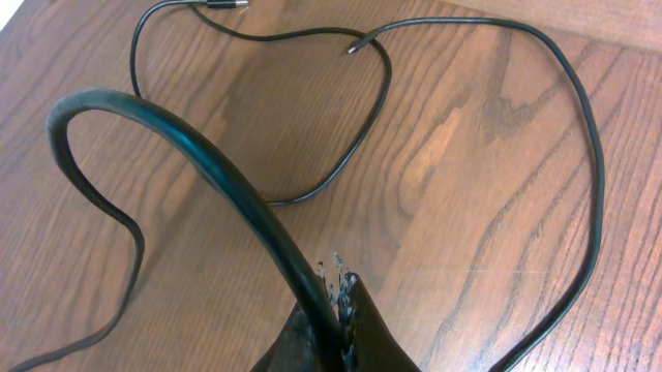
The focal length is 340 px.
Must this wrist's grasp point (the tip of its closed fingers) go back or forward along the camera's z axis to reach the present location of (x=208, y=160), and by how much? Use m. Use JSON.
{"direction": "back", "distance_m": 0.030}

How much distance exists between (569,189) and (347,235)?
6.21 inches

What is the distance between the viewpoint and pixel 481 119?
0.836 feet

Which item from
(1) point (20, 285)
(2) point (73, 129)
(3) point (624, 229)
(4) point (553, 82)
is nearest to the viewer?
(3) point (624, 229)

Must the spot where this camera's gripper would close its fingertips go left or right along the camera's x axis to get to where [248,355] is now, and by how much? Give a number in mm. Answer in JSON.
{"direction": "left", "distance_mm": 57}

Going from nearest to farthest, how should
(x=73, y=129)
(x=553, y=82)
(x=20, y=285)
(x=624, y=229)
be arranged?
(x=624, y=229), (x=553, y=82), (x=20, y=285), (x=73, y=129)

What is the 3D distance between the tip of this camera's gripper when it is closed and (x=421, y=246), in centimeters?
15.9

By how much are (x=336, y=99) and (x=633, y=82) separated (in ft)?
0.714

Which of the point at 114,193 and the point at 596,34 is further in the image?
the point at 114,193

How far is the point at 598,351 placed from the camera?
0.202m

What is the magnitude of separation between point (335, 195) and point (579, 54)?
0.706 feet

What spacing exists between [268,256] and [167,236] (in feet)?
0.306

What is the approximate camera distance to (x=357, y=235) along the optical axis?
0.250 metres

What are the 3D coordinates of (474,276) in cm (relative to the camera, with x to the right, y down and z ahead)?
(9.9, 6.3, 22.6)

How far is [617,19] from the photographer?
0.779ft

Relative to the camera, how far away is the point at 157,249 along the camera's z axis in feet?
0.921

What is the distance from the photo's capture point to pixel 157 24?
0.352 m

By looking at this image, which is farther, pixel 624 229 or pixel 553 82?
pixel 553 82

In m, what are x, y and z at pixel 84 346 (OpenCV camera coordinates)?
(-0.198, 0.132, 0.270)

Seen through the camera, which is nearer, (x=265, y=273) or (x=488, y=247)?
(x=488, y=247)

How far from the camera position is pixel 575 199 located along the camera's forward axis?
0.743ft

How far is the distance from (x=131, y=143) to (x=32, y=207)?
116 millimetres

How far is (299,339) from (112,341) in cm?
27.9

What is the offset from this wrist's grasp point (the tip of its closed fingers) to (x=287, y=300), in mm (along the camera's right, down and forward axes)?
(-30, 51, 153)

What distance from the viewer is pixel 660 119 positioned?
23.0 centimetres

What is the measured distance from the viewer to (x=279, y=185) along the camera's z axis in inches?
10.77

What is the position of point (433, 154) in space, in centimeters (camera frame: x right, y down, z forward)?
(8.1, -2.3, 25.5)
